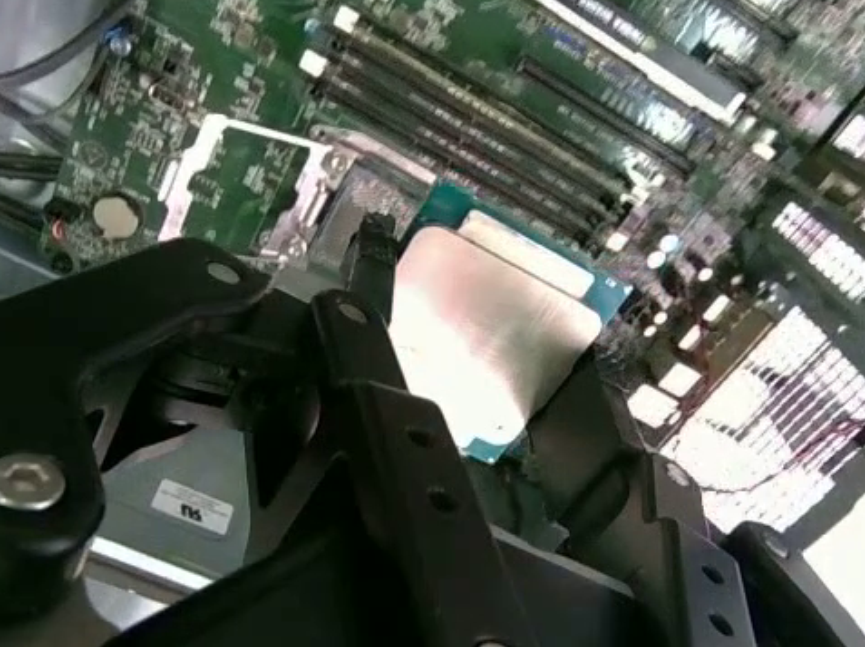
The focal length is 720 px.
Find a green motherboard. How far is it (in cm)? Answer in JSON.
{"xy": [617, 89], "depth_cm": 30.0}
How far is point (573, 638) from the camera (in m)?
0.079
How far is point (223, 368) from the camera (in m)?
0.104
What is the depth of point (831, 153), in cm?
29.5
